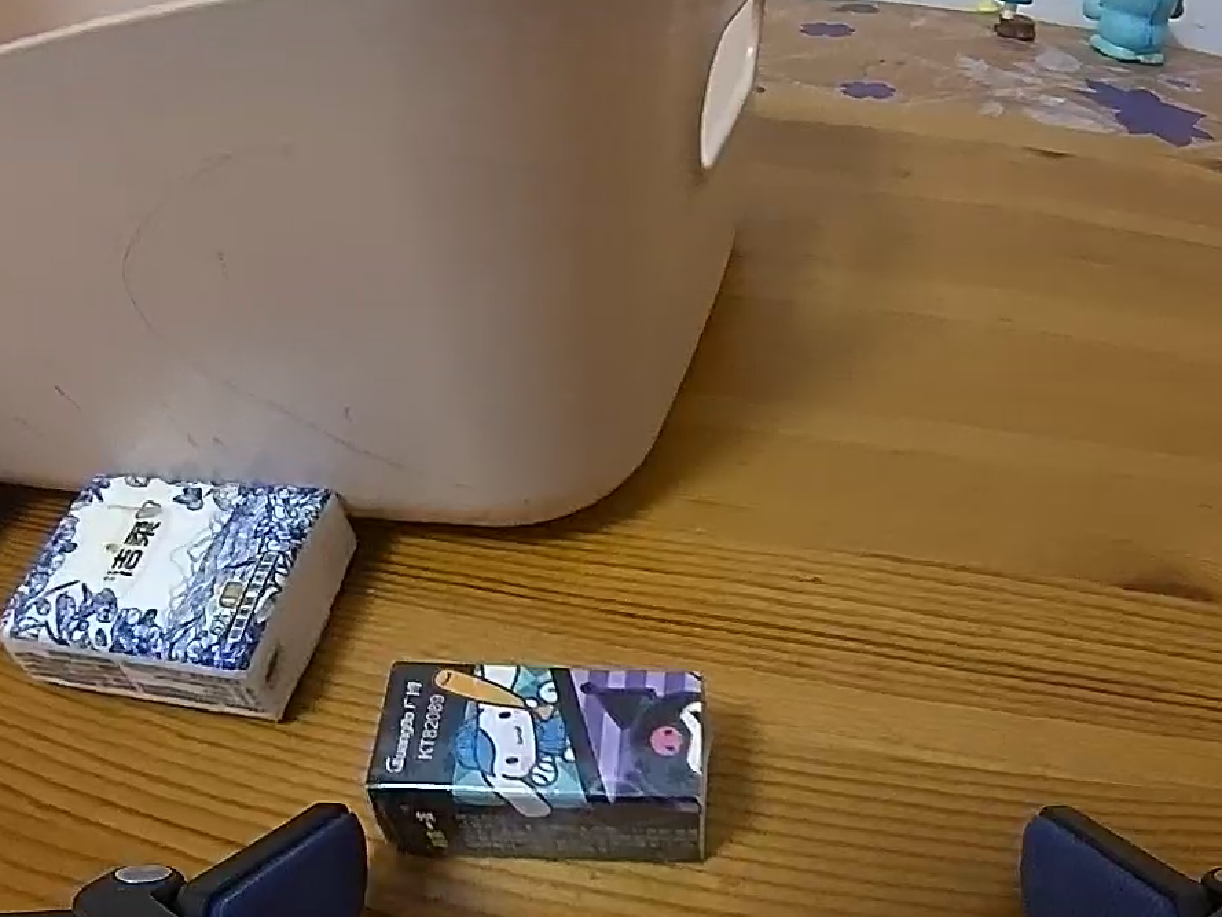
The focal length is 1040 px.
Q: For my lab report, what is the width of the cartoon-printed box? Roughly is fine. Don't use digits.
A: thirty-one millimetres
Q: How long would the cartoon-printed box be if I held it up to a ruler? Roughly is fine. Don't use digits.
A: fifty-one millimetres
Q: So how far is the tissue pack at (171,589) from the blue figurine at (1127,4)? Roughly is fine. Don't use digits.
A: five hundred twenty-two millimetres
